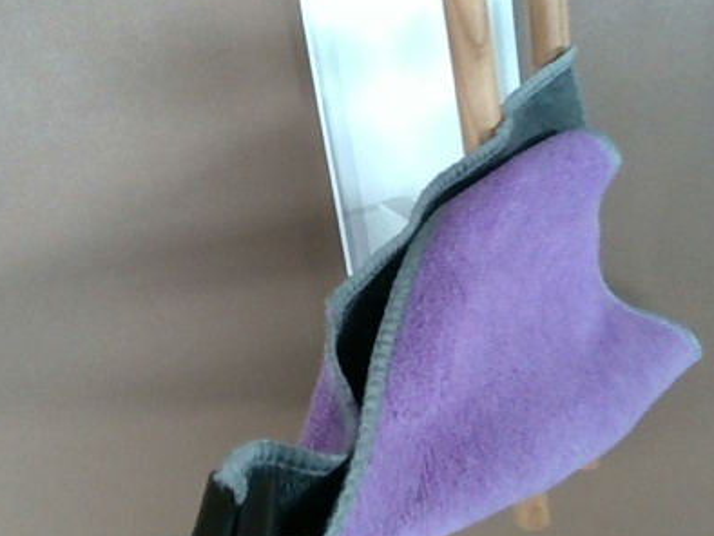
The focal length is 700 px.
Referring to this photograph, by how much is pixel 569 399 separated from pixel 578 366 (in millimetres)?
15

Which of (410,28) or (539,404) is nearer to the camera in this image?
(539,404)

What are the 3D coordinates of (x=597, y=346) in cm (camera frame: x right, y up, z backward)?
(9.4, -3.1, -28.6)

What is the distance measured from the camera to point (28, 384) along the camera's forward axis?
373 millimetres

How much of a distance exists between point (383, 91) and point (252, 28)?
0.07 metres

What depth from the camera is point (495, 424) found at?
0.23m

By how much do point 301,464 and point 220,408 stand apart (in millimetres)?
251

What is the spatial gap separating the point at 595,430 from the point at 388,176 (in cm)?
17.1

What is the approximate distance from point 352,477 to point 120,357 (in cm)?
24.6

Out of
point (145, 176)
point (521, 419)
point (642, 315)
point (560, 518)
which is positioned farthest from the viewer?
point (560, 518)

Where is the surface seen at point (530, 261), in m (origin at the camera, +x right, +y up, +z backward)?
(0.060, 0.002, -0.253)

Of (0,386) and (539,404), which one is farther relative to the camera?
(0,386)

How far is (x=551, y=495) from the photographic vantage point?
464mm

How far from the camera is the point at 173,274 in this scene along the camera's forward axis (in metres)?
0.38

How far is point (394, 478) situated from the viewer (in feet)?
0.61

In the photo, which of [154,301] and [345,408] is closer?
[345,408]

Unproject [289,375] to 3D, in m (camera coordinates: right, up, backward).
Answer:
(-0.040, -0.063, -0.406)

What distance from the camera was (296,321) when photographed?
397 mm

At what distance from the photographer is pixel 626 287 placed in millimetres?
436

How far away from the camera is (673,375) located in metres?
0.31

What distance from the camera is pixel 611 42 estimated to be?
39.4 cm

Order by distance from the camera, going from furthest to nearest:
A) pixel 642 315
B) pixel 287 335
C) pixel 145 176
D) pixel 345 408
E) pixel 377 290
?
pixel 287 335 > pixel 145 176 > pixel 642 315 > pixel 377 290 > pixel 345 408

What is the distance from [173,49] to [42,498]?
26.6cm
